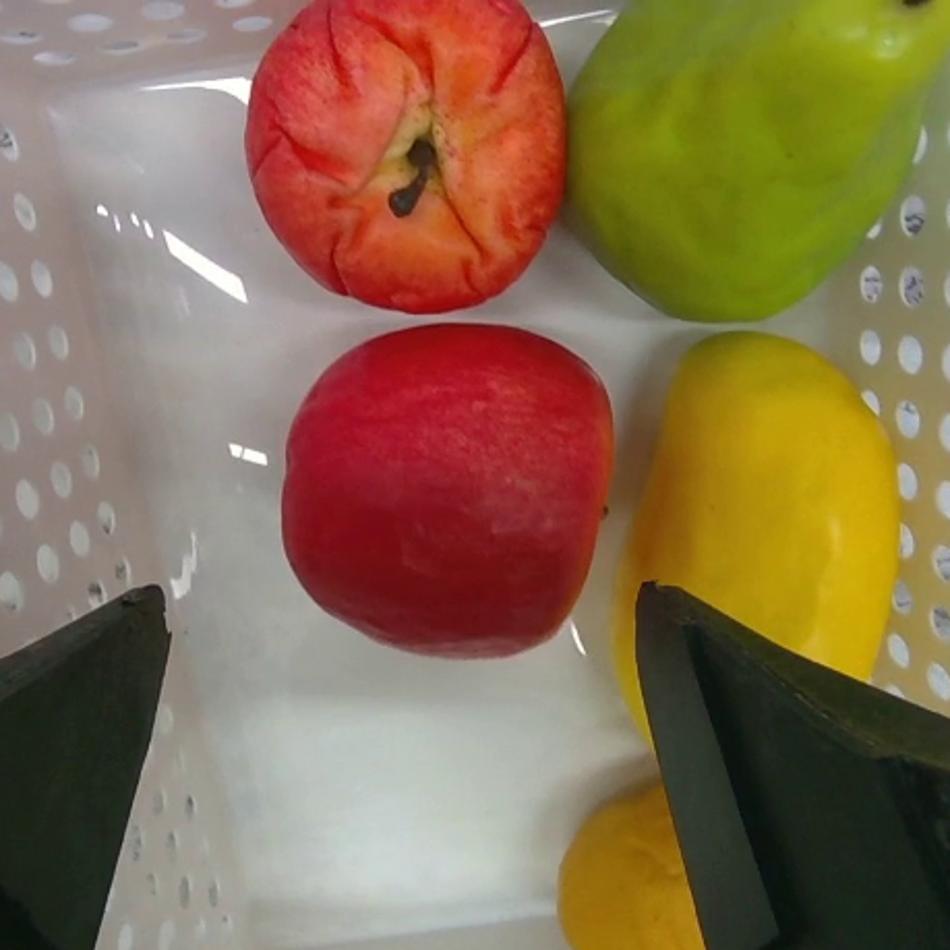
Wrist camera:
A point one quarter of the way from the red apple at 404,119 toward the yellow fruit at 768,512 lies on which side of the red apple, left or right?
right
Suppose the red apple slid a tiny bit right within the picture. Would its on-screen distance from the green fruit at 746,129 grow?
no
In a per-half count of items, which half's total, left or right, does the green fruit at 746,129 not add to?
left
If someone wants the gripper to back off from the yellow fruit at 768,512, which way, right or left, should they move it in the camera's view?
left
